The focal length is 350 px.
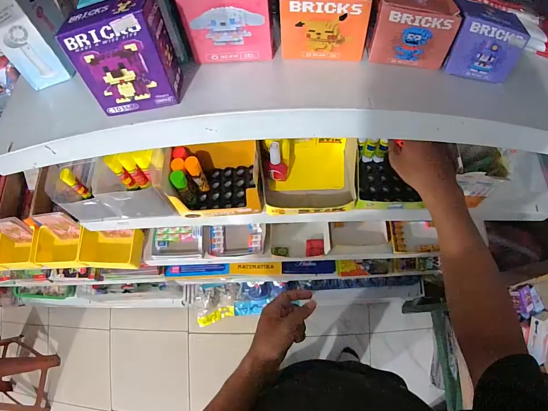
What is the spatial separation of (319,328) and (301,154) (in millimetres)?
1038

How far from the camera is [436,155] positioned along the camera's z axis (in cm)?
39.0

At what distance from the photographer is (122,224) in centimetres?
55.9

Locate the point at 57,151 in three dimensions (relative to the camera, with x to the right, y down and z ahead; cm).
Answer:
(-23.9, -6.8, 32.8)

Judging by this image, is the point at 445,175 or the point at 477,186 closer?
the point at 445,175

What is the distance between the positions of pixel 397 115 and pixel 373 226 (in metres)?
0.55

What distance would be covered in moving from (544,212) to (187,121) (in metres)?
0.64

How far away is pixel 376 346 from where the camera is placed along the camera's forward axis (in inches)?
53.63

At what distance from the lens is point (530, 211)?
20.83 inches

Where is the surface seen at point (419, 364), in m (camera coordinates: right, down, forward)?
(0.651, 0.684, 1.310)

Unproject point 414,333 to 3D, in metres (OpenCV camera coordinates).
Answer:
(0.633, 0.557, 1.372)

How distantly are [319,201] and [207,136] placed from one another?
255 millimetres

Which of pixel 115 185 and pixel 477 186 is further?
pixel 115 185

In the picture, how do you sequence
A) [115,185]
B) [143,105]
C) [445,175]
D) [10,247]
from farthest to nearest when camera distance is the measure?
1. [10,247]
2. [115,185]
3. [445,175]
4. [143,105]

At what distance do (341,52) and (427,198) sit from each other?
20.8cm

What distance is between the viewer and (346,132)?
12.86 inches

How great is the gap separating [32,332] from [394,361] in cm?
184.6

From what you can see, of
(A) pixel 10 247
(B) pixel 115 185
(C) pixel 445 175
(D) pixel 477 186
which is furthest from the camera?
(A) pixel 10 247

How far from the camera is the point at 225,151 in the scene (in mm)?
534

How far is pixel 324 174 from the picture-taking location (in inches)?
21.80

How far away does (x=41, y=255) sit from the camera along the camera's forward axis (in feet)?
2.56

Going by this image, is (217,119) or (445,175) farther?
(445,175)

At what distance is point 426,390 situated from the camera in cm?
122.8
